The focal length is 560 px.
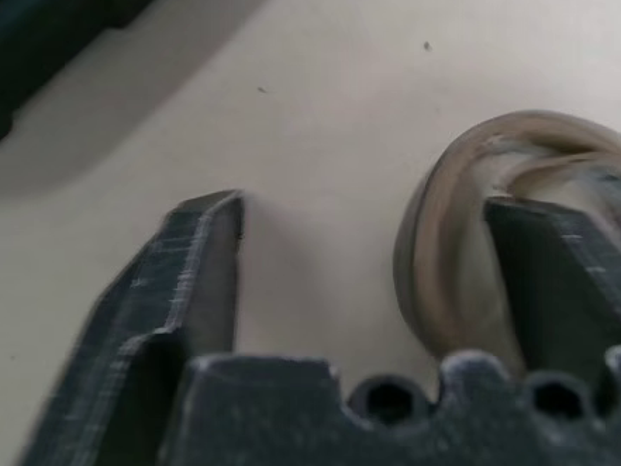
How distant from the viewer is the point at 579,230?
8.0 cm

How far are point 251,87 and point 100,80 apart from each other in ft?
0.101

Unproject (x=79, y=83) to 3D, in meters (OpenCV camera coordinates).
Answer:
(-0.047, -0.031, 0.115)

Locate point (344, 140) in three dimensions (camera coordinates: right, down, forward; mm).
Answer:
(7, -19, 114)

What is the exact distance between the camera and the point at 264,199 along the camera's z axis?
0.364 feet

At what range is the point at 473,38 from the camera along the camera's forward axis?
0.119 m

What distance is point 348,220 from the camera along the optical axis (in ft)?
0.359

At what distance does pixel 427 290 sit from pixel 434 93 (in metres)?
0.044

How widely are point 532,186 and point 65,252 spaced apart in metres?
0.090

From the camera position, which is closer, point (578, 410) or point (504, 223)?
point (578, 410)

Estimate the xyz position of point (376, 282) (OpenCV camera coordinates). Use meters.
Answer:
(0.013, 0.009, 0.106)

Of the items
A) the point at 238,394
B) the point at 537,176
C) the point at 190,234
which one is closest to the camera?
the point at 238,394

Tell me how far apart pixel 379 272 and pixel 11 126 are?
77mm

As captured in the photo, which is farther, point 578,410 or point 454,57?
point 454,57

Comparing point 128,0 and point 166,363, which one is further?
point 128,0

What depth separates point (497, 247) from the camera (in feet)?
0.340

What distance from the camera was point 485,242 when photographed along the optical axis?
0.351 ft

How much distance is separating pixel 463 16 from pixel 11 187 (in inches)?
3.95

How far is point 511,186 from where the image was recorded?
0.108m

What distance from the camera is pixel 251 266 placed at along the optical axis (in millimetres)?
107

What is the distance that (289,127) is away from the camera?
0.115 meters

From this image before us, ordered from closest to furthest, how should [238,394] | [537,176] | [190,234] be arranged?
1. [238,394]
2. [190,234]
3. [537,176]
